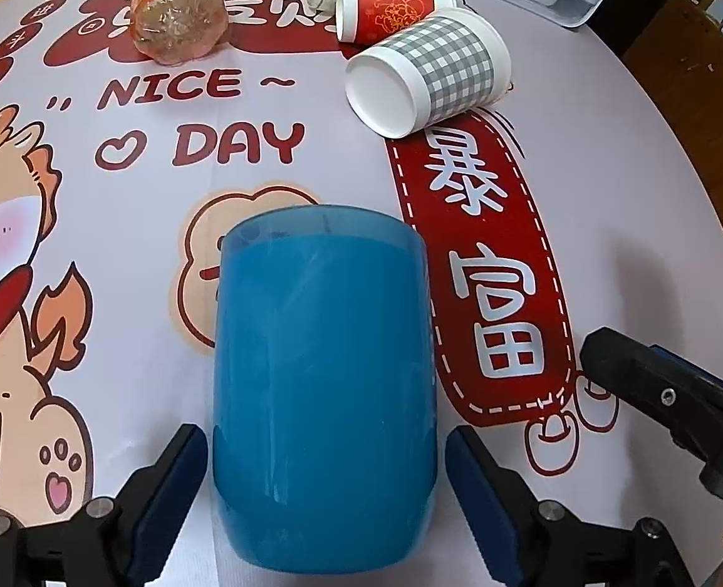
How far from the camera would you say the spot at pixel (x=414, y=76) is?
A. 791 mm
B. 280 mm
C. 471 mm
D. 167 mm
D
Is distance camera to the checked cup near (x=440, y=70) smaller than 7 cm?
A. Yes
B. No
B
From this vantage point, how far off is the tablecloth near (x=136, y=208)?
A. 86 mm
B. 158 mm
B
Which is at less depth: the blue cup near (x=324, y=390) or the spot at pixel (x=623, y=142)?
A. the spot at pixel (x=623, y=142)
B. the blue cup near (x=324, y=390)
B
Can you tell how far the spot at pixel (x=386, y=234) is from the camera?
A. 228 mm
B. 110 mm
B
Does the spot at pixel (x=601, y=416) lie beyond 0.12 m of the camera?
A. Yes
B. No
A
